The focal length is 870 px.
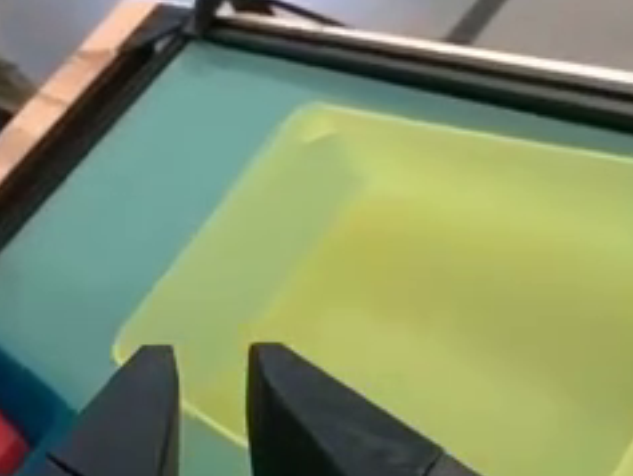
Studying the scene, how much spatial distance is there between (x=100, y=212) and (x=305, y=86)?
0.18 m

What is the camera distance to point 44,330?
1.976 feet

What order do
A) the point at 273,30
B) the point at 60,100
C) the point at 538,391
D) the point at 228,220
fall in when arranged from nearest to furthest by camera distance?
the point at 538,391, the point at 228,220, the point at 273,30, the point at 60,100

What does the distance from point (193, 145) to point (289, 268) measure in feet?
0.58

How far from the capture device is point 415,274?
486 mm

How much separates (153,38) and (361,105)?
0.836ft

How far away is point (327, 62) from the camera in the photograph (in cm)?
63.3

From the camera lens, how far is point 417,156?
0.48 meters

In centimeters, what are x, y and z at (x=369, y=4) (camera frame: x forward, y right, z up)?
(229.6, 12.5, 59.7)

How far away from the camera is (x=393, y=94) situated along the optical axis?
1.924ft

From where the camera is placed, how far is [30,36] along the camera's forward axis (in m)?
3.27

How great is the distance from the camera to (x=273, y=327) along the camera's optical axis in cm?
50.8

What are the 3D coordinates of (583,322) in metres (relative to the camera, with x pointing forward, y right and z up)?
(0.423, 0.117, -0.038)

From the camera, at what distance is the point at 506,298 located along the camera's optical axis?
450mm

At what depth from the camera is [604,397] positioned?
0.40 meters

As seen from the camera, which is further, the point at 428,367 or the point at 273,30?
the point at 273,30

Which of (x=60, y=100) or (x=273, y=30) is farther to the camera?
(x=60, y=100)

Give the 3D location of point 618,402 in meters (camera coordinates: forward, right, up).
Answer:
(0.392, 0.123, -0.069)

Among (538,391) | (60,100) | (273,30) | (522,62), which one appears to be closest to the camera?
(538,391)

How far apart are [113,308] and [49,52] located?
2.75 meters

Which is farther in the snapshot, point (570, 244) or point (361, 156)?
point (361, 156)

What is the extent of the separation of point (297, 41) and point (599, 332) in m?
0.34

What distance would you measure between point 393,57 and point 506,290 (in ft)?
0.69
